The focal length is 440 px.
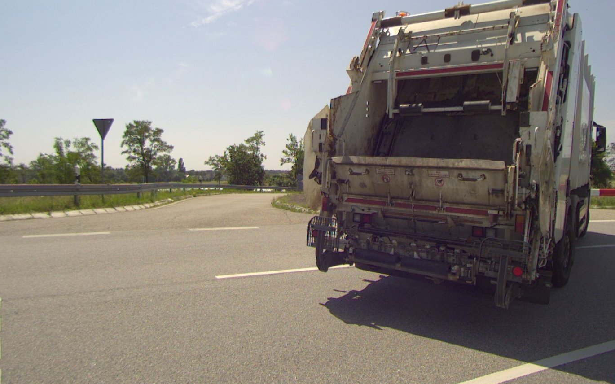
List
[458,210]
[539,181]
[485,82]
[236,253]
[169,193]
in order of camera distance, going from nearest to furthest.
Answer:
[539,181] → [458,210] → [485,82] → [236,253] → [169,193]

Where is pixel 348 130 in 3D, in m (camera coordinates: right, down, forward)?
(0.52, -0.75, 5.59)

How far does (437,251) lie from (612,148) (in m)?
36.8

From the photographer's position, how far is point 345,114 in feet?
18.3

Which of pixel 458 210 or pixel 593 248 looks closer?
pixel 458 210

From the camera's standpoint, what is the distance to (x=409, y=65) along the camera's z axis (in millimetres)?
5440

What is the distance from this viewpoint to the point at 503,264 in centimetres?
417

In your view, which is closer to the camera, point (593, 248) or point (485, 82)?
point (485, 82)

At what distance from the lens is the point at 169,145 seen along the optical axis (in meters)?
41.1

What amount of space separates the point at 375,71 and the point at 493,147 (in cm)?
172

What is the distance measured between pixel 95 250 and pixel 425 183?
5.45 m

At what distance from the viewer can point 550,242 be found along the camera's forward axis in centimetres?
552

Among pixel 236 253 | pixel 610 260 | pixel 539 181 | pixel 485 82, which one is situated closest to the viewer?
pixel 539 181

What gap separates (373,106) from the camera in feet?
18.3

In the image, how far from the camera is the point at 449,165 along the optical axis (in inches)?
165

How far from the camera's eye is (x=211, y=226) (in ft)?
32.5

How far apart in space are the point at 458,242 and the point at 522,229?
681mm

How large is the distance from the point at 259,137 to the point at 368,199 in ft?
203

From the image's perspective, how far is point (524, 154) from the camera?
12.5ft

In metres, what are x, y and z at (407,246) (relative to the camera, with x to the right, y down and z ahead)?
(1.02, 0.53, 4.56)

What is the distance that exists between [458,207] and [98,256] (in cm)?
548

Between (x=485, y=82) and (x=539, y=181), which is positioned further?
(x=485, y=82)

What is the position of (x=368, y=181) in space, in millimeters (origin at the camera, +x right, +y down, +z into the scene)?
(645, -116, 4667)
